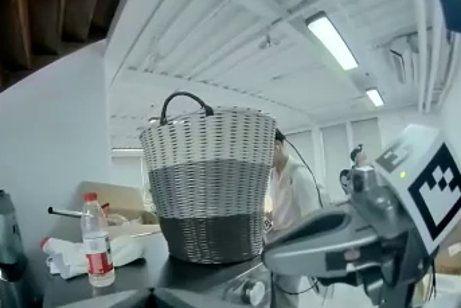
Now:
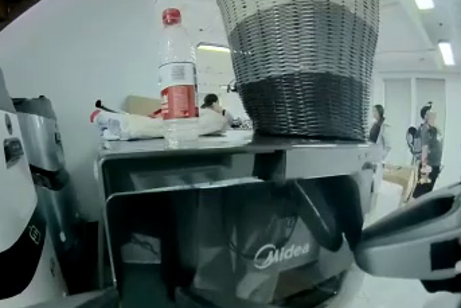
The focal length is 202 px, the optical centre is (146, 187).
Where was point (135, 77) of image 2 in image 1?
[88, 165]
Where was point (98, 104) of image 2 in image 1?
[50, 210]
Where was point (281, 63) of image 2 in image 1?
[183, 209]
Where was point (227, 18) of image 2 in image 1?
[147, 159]
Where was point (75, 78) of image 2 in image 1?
[34, 167]
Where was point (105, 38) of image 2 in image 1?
[61, 129]
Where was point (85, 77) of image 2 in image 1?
[42, 166]
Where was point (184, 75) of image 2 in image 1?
[98, 247]
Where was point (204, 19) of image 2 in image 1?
[155, 97]
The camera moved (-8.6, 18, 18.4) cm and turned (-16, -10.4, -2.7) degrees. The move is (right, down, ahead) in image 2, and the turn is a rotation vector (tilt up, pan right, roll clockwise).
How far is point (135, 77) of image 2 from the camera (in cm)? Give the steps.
Match in image 1: (88, 165)
Lens distortion: too large to triangulate
Estimated depth ≈ 147.2 cm
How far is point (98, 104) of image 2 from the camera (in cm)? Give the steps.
Match in image 1: (50, 210)
Lens distortion: too large to triangulate
Estimated depth ≈ 82.6 cm
